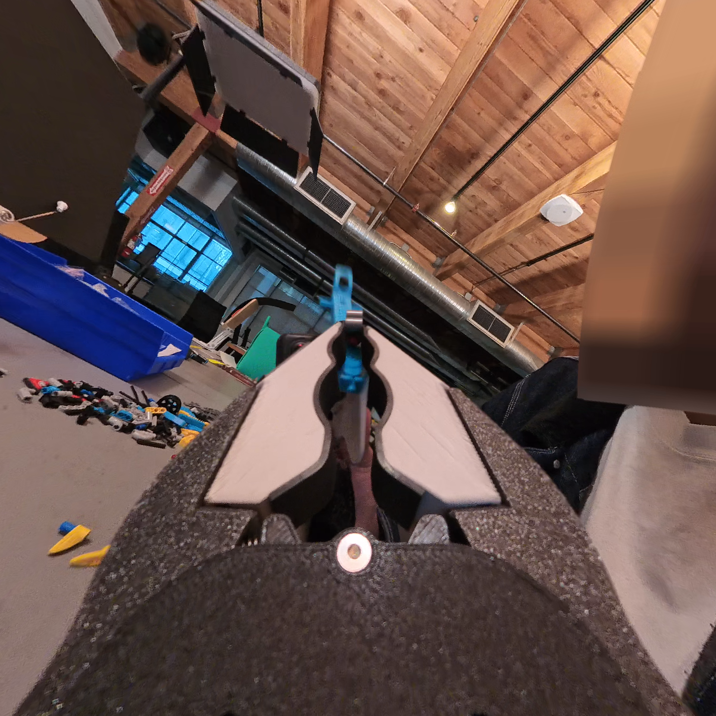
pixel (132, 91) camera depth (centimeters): 47.7
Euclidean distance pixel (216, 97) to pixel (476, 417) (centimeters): 516.6
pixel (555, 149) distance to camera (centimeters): 246.6
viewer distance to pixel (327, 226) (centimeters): 380.8
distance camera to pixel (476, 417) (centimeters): 8.4
